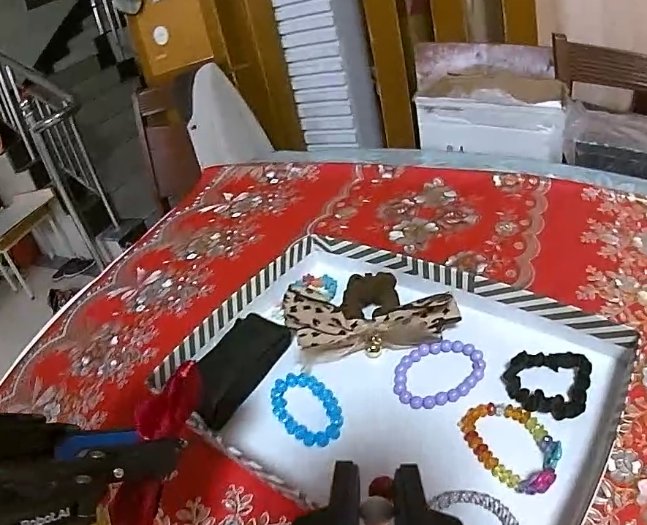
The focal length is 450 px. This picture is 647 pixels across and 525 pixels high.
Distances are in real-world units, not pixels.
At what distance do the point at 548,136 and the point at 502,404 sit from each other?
0.539m

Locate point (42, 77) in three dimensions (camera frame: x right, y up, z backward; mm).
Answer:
(-1535, 1102, -1964)

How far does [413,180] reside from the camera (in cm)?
62.0

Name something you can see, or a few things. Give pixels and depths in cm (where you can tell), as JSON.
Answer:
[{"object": "silver ring", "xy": [481, 515]}, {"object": "black pouch", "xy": [247, 369], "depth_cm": 34.9}, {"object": "black scrunchie", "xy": [547, 383], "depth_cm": 29.5}, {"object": "leopard bow", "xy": [394, 330], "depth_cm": 35.6}, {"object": "tray", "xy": [536, 299], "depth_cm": 32.9}, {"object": "white box", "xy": [488, 117], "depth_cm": 69.3}]

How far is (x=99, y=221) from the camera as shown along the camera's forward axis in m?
2.431

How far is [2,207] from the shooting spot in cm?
292.0

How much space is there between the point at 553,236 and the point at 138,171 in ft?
8.962

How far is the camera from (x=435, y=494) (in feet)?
0.811

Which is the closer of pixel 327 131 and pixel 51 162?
pixel 327 131

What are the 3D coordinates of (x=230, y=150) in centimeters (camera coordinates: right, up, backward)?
(-26.9, 33.3, -125.9)

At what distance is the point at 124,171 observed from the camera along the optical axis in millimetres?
2664

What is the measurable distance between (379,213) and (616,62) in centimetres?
67.4

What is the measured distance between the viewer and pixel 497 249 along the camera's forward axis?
45.2 cm

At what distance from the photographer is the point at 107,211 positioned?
241.3 cm

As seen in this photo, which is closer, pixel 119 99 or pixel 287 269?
pixel 287 269

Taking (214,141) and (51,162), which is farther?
(51,162)

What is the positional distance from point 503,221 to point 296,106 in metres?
1.001

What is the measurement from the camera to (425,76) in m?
1.047
